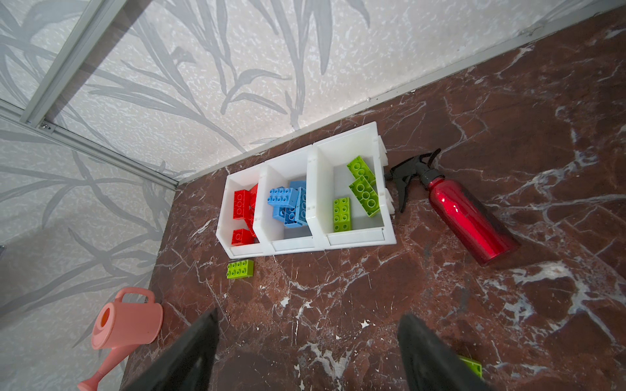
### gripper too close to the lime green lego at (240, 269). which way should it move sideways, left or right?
right

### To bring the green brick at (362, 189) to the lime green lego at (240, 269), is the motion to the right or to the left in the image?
left

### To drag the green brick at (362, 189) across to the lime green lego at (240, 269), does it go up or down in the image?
down

